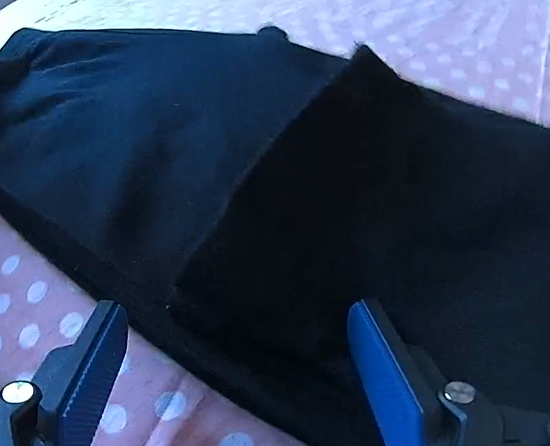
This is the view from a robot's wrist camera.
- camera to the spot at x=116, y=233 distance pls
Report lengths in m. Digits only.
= 0.159
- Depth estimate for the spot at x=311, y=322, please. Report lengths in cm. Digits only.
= 12.4
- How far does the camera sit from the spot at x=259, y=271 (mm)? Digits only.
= 130
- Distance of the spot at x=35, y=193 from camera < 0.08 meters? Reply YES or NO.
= NO.
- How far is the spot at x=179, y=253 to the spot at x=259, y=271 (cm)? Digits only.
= 3.4
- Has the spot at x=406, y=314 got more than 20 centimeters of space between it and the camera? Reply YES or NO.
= NO.
